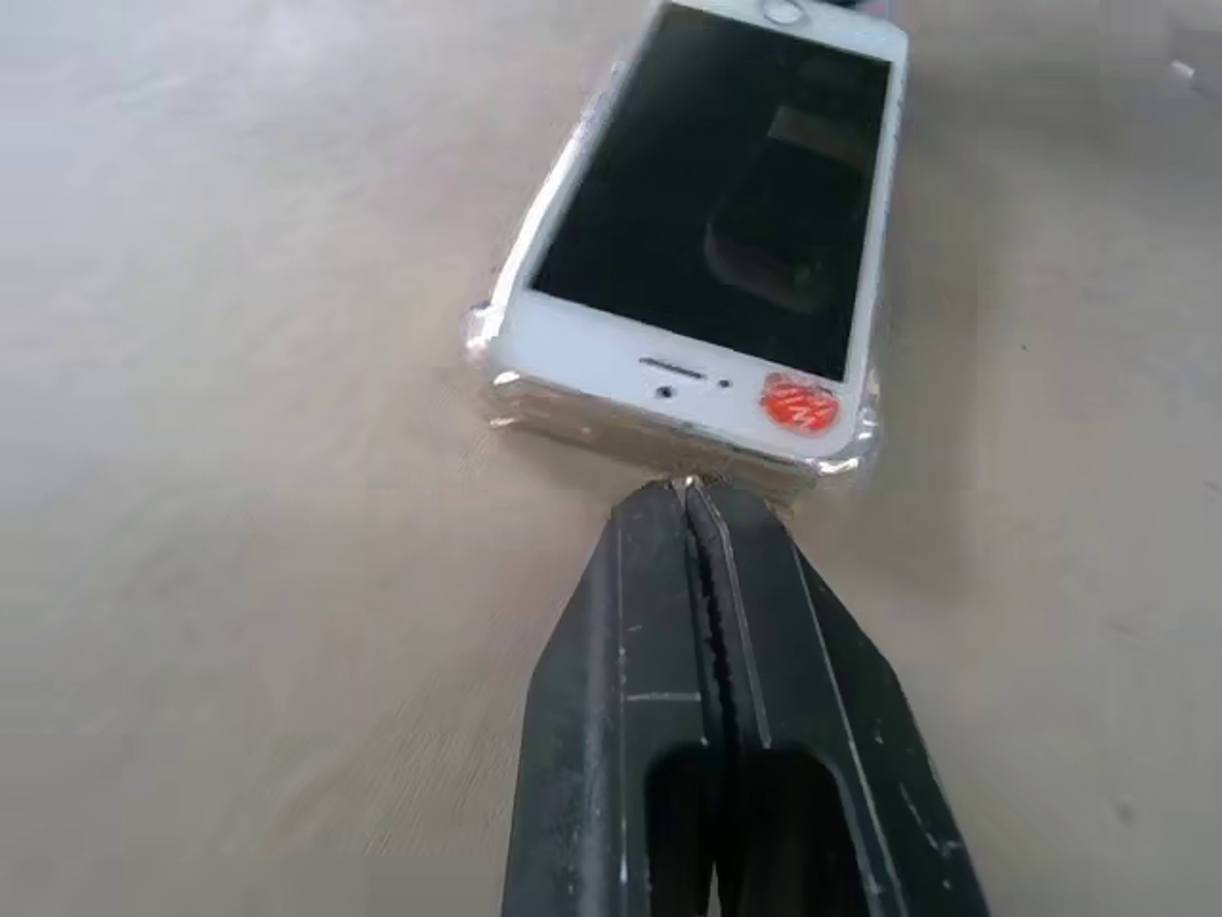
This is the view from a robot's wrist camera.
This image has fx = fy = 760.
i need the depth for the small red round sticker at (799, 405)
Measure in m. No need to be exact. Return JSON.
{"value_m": 0.11}

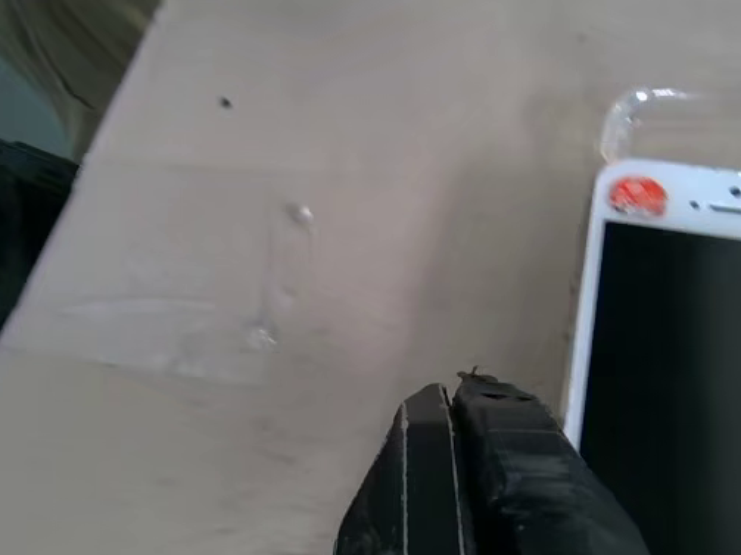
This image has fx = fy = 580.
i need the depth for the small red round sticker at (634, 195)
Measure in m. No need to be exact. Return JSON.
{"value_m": 0.12}

